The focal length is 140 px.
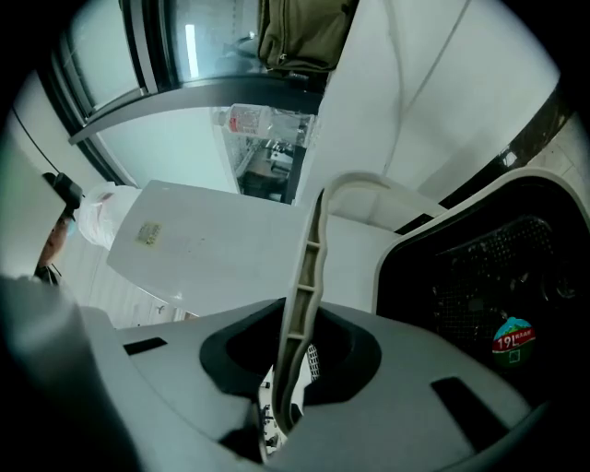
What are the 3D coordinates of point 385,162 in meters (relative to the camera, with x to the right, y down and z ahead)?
(0.152, -0.116, 0.192)

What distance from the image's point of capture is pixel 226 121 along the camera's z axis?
199mm

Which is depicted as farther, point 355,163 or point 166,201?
point 166,201

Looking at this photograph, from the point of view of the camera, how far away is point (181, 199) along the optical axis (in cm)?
27.9

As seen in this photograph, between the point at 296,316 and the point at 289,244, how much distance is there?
18.5 centimetres

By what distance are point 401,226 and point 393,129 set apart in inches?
9.45

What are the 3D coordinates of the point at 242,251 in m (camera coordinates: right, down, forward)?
(-0.096, 0.034, 0.253)

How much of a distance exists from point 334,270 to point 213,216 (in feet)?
0.90

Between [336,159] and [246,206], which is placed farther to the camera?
[246,206]

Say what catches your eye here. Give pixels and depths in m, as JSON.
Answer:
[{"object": "pale handle", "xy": [307, 268], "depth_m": 0.096}]

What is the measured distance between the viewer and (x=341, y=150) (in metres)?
0.20

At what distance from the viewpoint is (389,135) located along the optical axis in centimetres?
15.4

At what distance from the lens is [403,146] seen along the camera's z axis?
158 mm

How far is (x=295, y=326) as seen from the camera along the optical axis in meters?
0.09

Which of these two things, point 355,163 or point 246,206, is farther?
point 246,206

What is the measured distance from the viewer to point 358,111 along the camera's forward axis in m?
0.14

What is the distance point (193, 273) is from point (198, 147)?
716 mm

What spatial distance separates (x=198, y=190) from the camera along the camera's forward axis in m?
0.30
